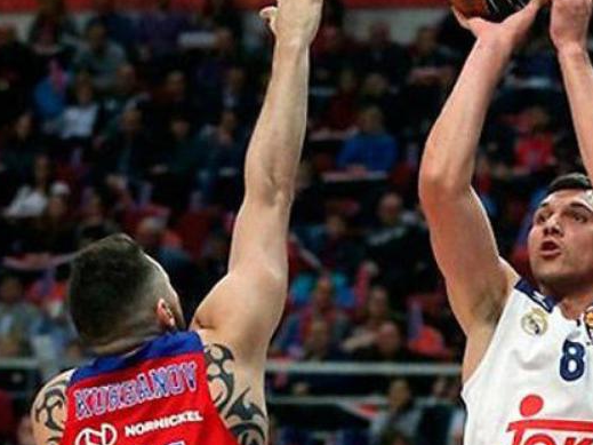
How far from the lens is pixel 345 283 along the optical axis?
18996 mm

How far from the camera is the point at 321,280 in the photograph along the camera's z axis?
1847 cm

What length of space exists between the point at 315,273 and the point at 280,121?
12887 mm

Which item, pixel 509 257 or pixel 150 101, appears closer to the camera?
pixel 509 257

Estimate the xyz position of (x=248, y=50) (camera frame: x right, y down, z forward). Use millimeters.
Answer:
(-467, -1670, 22612)

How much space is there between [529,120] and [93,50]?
17.1 feet

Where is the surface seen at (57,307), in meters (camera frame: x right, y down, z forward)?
(-1.98, 0.70, 19.24)

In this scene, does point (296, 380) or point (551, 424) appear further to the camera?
point (296, 380)

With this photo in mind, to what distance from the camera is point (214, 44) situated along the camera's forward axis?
2267 centimetres

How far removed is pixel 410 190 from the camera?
19.8 meters

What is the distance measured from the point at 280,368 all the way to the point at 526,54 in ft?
15.9

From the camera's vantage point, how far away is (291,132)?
255 inches

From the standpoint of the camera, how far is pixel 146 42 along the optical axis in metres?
23.2

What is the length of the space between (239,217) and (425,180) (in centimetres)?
60

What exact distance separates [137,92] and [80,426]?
16.3 metres

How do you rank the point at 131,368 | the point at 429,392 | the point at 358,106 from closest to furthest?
the point at 131,368
the point at 429,392
the point at 358,106

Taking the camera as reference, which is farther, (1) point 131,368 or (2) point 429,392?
(2) point 429,392

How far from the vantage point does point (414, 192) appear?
19.8 meters

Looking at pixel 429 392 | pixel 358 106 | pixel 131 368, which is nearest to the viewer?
pixel 131 368

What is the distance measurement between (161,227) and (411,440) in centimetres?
437

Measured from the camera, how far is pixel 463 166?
662 centimetres

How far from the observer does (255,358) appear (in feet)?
20.3

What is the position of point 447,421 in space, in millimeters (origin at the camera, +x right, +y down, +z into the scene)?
(1071, 1412, 16448)
